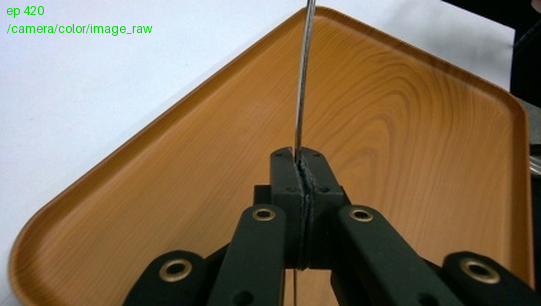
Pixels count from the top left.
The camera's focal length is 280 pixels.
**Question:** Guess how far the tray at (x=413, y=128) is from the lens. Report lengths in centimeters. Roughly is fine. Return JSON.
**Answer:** {"result_cm": 26}

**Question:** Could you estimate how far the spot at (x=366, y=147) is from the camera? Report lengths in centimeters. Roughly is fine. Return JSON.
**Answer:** {"result_cm": 23}

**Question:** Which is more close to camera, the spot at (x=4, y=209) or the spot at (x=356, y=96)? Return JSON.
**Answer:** {"result": "spot at (x=4, y=209)"}

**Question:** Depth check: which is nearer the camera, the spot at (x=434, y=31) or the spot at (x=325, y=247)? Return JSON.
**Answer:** {"result": "spot at (x=325, y=247)"}

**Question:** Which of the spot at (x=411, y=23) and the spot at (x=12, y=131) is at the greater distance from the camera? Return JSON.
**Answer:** {"result": "spot at (x=411, y=23)"}

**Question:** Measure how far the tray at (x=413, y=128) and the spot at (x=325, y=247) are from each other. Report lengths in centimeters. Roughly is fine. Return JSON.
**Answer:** {"result_cm": 22}

